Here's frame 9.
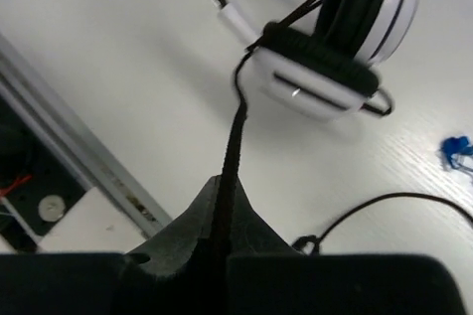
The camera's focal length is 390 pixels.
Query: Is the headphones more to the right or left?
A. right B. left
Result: A
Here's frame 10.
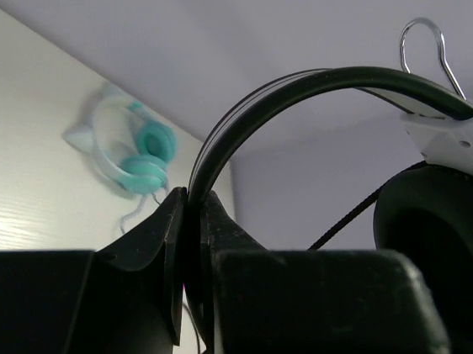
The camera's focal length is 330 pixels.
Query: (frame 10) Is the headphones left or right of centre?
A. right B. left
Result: B
